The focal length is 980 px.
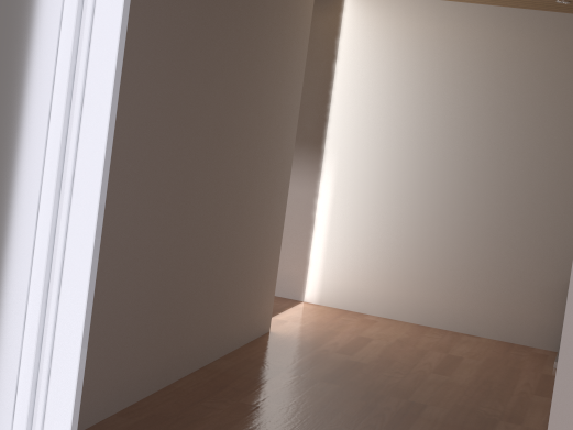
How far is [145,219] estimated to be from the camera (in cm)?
514

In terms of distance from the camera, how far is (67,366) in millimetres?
1902

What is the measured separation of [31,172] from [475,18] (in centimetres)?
648

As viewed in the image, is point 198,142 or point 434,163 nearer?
point 198,142

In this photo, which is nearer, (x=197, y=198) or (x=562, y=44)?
(x=197, y=198)

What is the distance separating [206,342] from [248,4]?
211 centimetres

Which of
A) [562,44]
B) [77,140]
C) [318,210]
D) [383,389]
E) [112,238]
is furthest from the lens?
[318,210]

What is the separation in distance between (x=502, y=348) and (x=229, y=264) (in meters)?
2.59

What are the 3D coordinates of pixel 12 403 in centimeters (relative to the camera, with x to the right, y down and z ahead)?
(-52, 35, 191)

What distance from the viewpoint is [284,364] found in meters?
6.50

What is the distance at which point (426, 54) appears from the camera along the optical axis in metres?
7.99

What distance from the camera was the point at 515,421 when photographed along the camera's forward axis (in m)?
5.88

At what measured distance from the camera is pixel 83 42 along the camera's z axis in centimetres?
183

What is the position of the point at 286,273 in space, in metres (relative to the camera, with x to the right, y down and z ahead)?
(0.00, 0.50, 8.55)

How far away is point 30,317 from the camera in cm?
189

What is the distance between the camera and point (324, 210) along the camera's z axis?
8384mm

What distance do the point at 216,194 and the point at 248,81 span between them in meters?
0.75

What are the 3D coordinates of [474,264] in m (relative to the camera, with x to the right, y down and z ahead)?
(1.55, 0.41, 7.98)

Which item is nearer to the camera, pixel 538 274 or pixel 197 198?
pixel 197 198

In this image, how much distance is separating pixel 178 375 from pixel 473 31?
3.80m

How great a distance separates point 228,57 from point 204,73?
33cm

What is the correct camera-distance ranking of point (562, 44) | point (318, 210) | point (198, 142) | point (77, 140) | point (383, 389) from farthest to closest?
point (318, 210)
point (562, 44)
point (383, 389)
point (198, 142)
point (77, 140)

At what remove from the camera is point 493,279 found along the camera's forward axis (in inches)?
313
